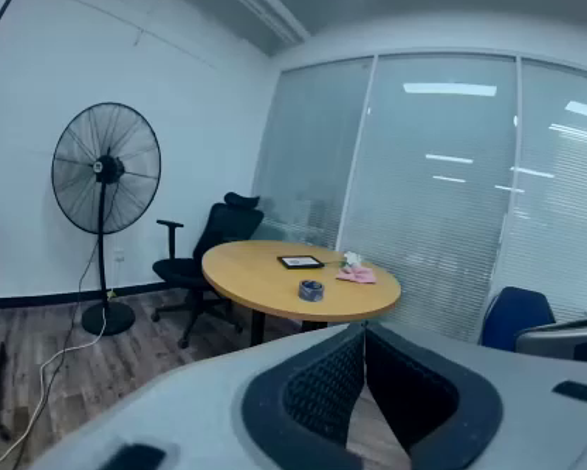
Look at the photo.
Input: Taking depth into account, what's the distance between pixel (339, 223) and pixel (486, 98)? [metres] Tell me briefly.
Output: Close to 1.33 m.
Input: Work out how far pixel (250, 205) is from the camera's viewpoint. [metres] Tell me briefly.
Output: It's about 1.95 m away.
Input: Is it more than 2 m from the camera to pixel (419, 109)? Write 1 for yes and 0 for no.
Output: 0
Input: From this vantage point, how far off is pixel (486, 98)? [metres] Tell me briefly.
Output: Its depth is about 0.80 m.
Input: Which one is less deep in the scene, pixel (223, 78) or pixel (490, 175)? Tell me briefly.
Output: Closer: pixel (490, 175)
